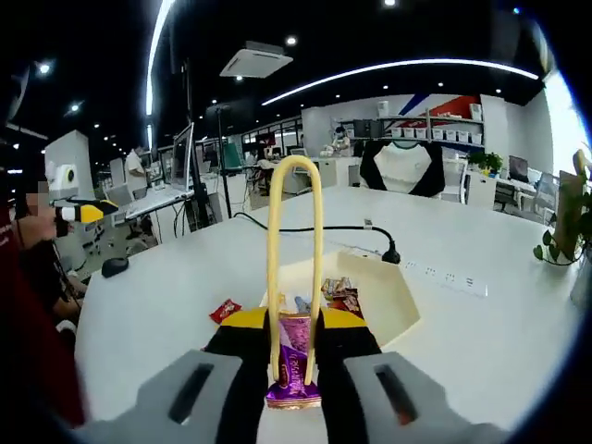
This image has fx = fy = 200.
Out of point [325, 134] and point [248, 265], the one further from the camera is point [325, 134].
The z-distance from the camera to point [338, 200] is 77.3 centimetres.
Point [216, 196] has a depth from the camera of 200.8 centimetres.
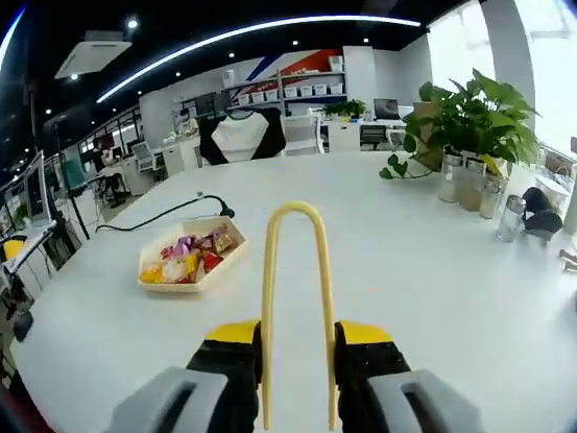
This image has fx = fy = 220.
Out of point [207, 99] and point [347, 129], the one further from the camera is point [207, 99].
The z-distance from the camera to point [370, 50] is 350.0 centimetres.
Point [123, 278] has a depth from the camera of 33.2 centimetres.
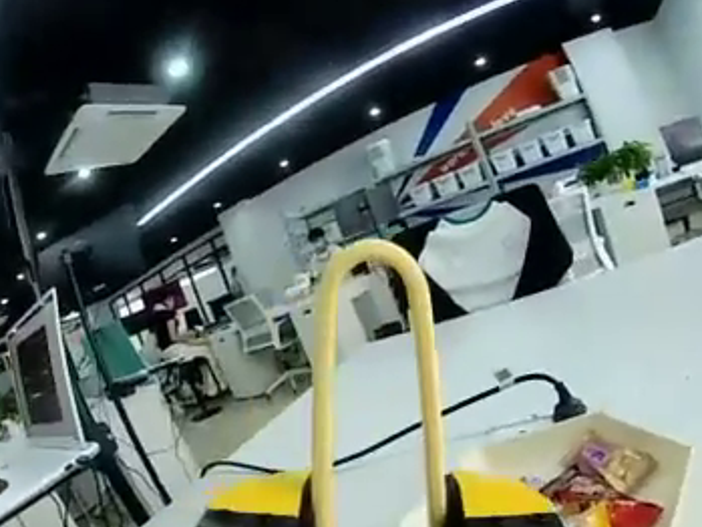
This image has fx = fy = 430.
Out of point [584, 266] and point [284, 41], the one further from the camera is point [284, 41].
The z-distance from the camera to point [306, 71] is 368.3 centimetres.
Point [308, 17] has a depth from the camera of 288.1 centimetres.
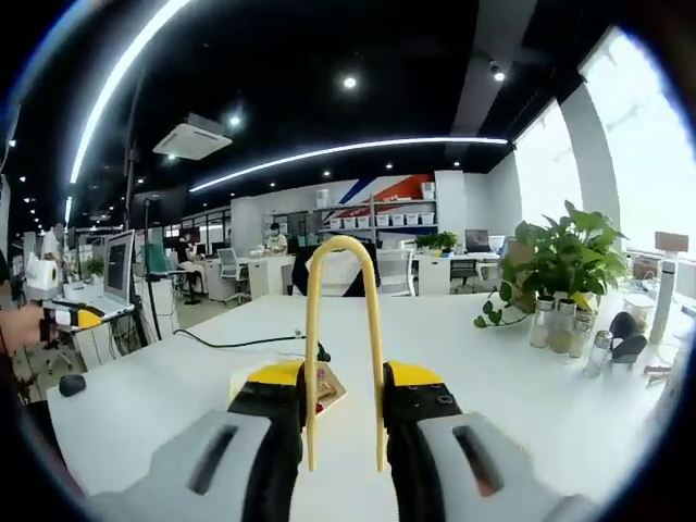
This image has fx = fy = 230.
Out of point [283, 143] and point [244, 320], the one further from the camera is point [283, 143].
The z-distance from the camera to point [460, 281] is 352.6 centimetres.
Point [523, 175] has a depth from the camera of 268.5 centimetres.
